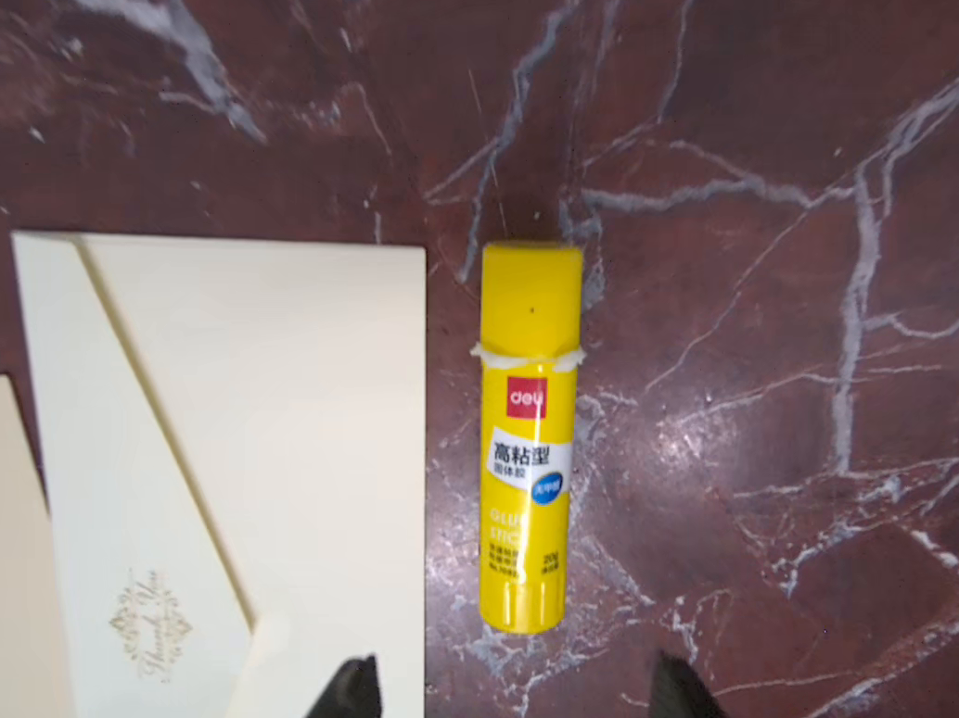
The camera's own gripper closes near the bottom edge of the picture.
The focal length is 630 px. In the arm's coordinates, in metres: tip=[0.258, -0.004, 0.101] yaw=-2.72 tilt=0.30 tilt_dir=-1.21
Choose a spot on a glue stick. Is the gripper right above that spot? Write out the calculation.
Glue stick: pixel (526, 444)
Where the gripper would land: (510, 496)
Gap right in the image ≈ 0.004 m
Gap up in the image ≈ 0.014 m
Image right, in the arm's axes = (cos(yaw), sin(yaw)) = (cos(-2.72), sin(-2.72)) = (-0.912, -0.409)
Image up, in the arm's axes = (-sin(yaw), cos(yaw)) = (0.409, -0.912)
Move = gap right × image right + gap up × image up = 0.004 × (-0.912, -0.409) + 0.014 × (0.409, -0.912) = (0.002, -0.014) m
Target = tip + move = (0.258, -0.004) + (0.002, -0.014) = (0.260, -0.018) m
Length of the move = √(0.002² + (-0.014)²) = 0.014 m
Lined up (within 0.02 m)? 0.014 < 0.02, so yes
